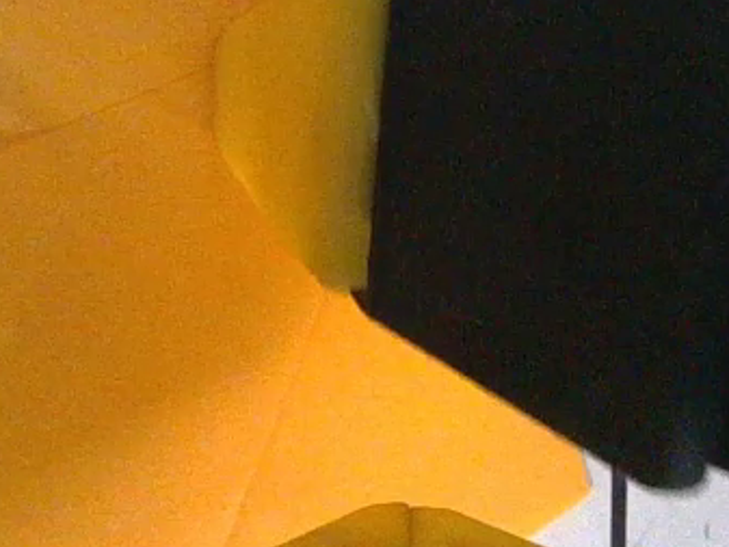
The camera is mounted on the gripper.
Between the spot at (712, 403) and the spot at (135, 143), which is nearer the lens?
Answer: The closer one is the spot at (712, 403).
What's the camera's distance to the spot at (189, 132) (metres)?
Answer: Around 0.109 m.
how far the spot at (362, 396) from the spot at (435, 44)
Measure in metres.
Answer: Best guess: 0.070 m.
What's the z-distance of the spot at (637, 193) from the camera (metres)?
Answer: Approximately 0.066 m.
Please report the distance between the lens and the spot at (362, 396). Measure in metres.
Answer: Roughly 0.130 m.
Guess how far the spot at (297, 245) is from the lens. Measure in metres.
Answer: 0.088 m.
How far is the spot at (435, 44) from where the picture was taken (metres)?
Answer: It's about 0.072 m away.
